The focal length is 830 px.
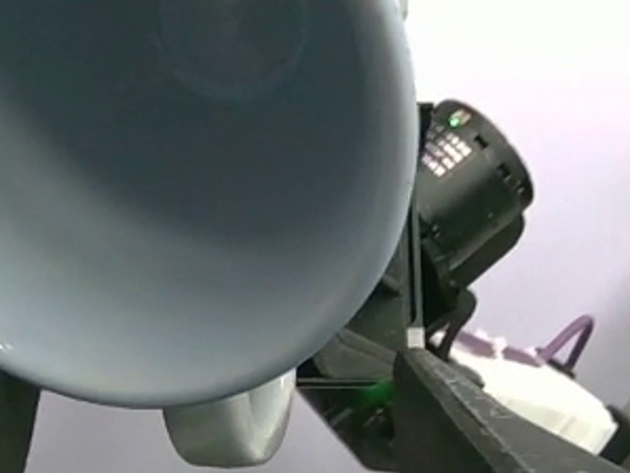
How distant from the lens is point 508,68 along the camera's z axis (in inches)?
30.50

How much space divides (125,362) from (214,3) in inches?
2.47

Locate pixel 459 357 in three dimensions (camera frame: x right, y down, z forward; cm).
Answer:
(6.9, 5.9, 40.6)

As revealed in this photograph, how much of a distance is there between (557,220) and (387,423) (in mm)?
509

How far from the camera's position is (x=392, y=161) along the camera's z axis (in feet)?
0.31

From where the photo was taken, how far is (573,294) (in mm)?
819

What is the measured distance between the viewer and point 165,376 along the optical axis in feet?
0.36

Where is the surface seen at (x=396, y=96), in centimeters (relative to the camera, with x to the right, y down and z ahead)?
(0.9, -1.5, 9.1)

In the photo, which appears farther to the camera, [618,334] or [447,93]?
[618,334]

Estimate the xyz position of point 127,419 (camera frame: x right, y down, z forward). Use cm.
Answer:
(-18.3, 17.9, 79.2)

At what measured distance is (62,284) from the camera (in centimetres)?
12.1

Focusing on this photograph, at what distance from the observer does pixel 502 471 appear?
0.09 m

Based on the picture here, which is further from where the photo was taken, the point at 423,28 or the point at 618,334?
the point at 618,334

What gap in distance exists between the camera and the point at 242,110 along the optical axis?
0.14 meters

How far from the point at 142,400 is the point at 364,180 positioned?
0.143 feet

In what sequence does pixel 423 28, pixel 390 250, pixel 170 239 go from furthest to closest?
1. pixel 423 28
2. pixel 170 239
3. pixel 390 250

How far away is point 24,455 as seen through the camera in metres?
0.14

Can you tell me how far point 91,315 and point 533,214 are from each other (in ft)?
2.37

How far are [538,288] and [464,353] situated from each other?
423mm

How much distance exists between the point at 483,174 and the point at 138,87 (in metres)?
0.20

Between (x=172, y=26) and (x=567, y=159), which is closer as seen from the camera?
(x=172, y=26)

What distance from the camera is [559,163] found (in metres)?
0.80

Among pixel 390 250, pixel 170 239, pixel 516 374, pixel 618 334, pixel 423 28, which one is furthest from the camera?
pixel 618 334
